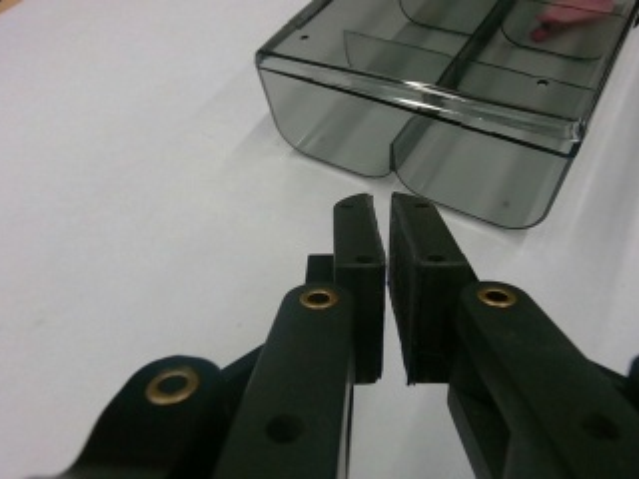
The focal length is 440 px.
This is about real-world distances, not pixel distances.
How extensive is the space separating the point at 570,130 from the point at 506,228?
0.171 ft

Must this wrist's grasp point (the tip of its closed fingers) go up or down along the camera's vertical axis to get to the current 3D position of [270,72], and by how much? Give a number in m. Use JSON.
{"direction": "up", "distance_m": 0.061}

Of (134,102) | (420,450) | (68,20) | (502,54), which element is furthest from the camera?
(68,20)

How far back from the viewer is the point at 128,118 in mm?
245

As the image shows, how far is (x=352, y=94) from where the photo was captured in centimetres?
15.5

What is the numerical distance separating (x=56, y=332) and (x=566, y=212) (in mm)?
204

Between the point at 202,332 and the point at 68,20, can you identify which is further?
the point at 68,20

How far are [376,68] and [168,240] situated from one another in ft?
0.42

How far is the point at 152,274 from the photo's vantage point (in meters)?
0.18

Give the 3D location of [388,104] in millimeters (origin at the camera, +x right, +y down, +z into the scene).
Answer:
(24, -47, 149)

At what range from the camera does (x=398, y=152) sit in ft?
0.54

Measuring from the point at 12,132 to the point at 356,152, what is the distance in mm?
201

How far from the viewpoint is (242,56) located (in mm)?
266

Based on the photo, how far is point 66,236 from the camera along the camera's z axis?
20.0cm

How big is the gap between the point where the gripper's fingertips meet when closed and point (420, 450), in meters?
0.07

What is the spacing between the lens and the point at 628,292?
0.470 feet

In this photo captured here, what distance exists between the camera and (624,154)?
0.585 feet

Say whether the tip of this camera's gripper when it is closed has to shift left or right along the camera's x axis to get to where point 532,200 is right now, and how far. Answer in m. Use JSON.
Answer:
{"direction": "right", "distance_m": 0.060}

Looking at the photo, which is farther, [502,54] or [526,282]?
[502,54]

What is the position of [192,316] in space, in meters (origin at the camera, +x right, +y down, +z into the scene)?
(-0.047, 0.029, 0.166)

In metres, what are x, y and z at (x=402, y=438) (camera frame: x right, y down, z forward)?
(0.025, 0.060, 0.130)

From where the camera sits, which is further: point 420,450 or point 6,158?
point 6,158

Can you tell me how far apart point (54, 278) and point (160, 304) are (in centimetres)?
5.2

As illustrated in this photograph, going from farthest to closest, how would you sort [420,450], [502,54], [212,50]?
[212,50] → [502,54] → [420,450]

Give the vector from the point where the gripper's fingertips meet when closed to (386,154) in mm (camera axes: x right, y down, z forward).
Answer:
(14, -29, 63)

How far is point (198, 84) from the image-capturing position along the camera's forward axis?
0.836 feet

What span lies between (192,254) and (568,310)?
0.14 metres
